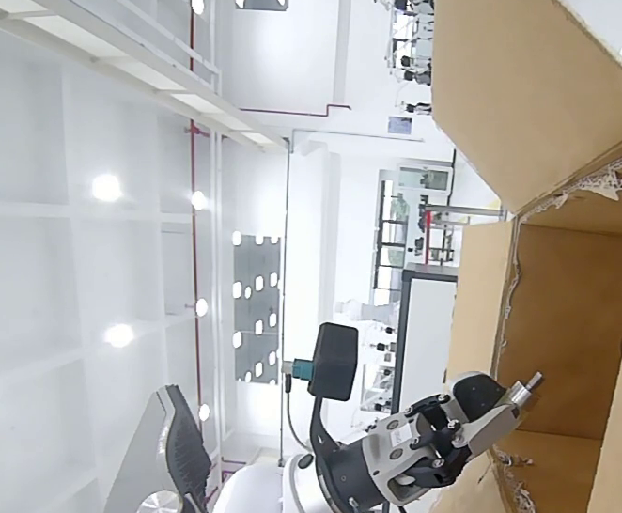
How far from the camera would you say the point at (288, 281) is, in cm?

around 626.9 centimeters

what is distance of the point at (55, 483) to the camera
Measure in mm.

around 4295 millimeters

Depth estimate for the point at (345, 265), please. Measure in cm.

around 598.7 centimeters

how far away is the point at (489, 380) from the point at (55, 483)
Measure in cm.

around 504.5 centimeters

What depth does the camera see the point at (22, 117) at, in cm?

around 426.9 centimeters

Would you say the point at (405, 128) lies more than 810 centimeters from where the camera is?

no

